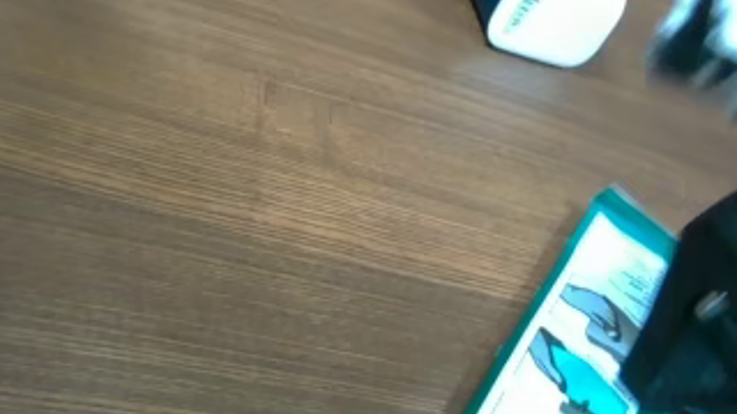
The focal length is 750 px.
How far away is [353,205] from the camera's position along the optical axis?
14.09 inches

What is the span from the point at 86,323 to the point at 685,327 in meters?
0.197

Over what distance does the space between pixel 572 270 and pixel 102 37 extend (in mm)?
265

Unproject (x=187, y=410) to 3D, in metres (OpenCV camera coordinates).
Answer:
(-0.064, 0.071, 0.257)

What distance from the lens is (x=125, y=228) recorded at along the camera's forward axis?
289 millimetres

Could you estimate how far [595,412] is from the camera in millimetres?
346

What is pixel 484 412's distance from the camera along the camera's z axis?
1.039 feet

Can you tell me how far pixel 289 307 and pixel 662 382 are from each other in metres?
0.137

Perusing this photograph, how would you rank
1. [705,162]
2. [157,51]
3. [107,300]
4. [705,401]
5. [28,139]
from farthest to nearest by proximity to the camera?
[705,162], [157,51], [28,139], [107,300], [705,401]

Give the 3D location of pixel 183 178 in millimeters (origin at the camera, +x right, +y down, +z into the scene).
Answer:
(-81, -12, 318)

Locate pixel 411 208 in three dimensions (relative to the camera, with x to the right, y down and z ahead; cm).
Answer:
(2.0, 0.0, 37.5)

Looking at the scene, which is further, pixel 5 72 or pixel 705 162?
pixel 705 162

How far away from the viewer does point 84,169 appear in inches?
11.66

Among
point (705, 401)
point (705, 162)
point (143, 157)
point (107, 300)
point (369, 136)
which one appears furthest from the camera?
point (705, 162)

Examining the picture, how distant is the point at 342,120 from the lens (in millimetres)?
392

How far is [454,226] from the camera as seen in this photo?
0.383 meters

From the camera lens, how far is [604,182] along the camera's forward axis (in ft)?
1.541

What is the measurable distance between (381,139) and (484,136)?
75mm

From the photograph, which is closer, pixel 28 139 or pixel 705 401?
pixel 705 401

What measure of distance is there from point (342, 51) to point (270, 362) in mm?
209

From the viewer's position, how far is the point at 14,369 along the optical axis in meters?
0.235

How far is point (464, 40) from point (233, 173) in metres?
0.226

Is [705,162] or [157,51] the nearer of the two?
[157,51]
